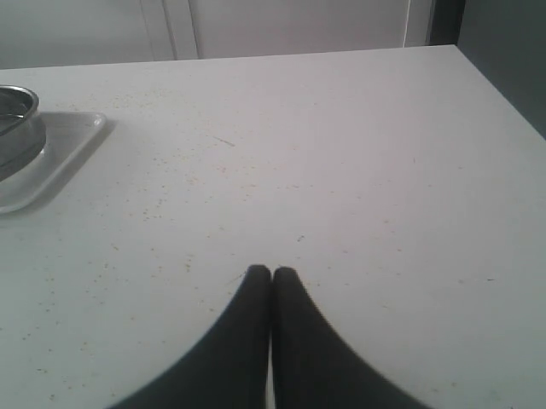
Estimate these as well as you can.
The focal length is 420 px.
What depth would a depth sensor at the camera report for the surface at (406, 135)? Answer: approx. 0.46 metres
How much more remote from the camera is the surface at (168, 99) than the surface at (531, 291)? Answer: approx. 0.30 metres
In this picture, how far from the camera is the surface at (148, 377)? Answer: approx. 0.26 metres
I'm wondering how far the surface at (20, 153) is from the surface at (531, 291). Answer: approx. 0.48 metres
